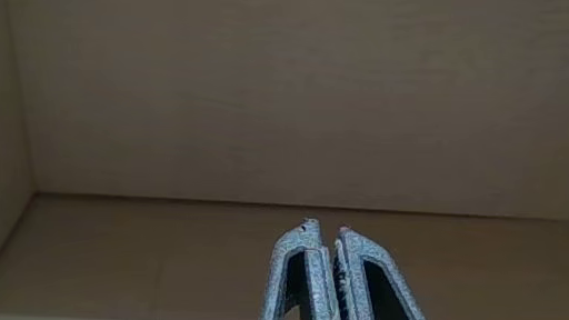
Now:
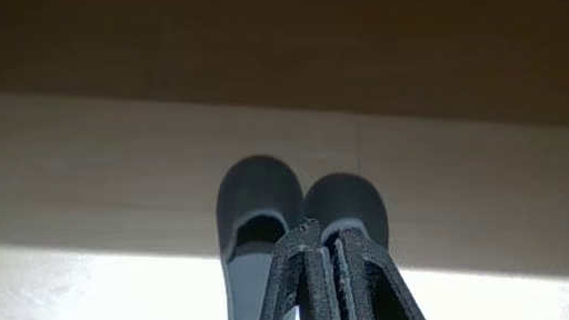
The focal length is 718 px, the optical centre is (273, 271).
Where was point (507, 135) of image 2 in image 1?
out of view
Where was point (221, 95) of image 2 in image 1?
[216, 316]
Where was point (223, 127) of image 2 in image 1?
out of view
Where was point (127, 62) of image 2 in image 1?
[135, 292]
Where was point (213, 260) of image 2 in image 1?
out of view
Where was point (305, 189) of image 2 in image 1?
out of view
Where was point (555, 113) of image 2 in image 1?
out of view
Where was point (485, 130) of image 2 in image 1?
out of view
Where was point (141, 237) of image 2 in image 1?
out of view
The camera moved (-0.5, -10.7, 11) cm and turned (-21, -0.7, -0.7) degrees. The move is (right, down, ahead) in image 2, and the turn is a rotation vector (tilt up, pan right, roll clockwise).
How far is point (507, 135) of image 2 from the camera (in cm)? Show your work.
In image 1: out of view, so can't triangulate
Depth by eye ~ 103.5 cm
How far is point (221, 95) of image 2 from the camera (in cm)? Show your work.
In image 1: (216, 316)
Lens distortion: small
With the camera's turn undone = (216, 316) rotated by (21, 0.7, 0.7) degrees = (224, 45)
Parallax in y = 45 - 95 = -50 px
Pixels from centre = 45 - 271 = -226 px
Depth = (focal length * move down - pixels from centre * move ahead) / parallax = (718 * (-10.7) - (-226) * 11) / (-50) = (-7682.6 - (-2486)) / (-50) = -5196.6 / (-50) = 103.9 cm
